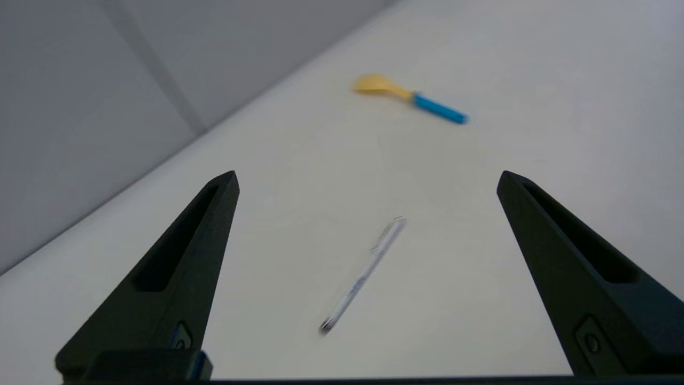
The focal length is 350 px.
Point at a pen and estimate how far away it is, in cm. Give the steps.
Position in the image: (393, 229)
Opposite edges: (321, 333), (401, 216)
Size in the image = sqrt((401 - 321)^2 + (333 - 216)^2) = 142 px
Physical size: about 14.5 cm
Distance from the camera = focal length * physical size / size in the image = 350 * 14.5 / 142 = 35.7 cm
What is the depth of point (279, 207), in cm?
41.7
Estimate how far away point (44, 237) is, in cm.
44.6
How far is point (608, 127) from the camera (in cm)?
39.6
